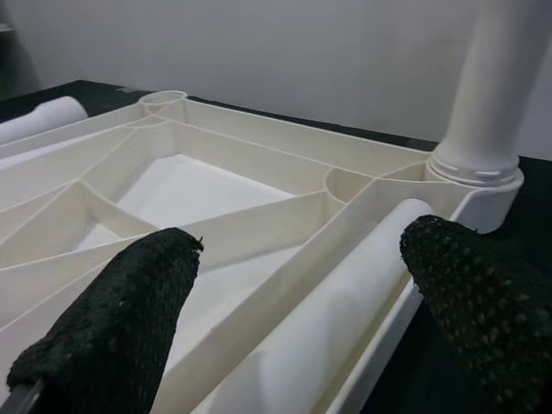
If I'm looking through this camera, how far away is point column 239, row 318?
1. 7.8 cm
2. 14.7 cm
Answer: 2
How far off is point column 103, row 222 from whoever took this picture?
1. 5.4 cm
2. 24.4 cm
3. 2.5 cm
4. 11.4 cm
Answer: 2
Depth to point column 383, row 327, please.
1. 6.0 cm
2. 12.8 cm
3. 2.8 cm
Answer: 2
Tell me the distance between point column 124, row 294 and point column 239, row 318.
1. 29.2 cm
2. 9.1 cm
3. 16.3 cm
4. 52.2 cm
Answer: 2
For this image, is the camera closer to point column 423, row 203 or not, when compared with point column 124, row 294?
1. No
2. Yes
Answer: 1
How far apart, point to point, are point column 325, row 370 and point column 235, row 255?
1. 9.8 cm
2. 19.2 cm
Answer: 1
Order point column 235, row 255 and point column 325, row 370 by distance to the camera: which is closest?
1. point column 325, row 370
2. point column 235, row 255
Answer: 1
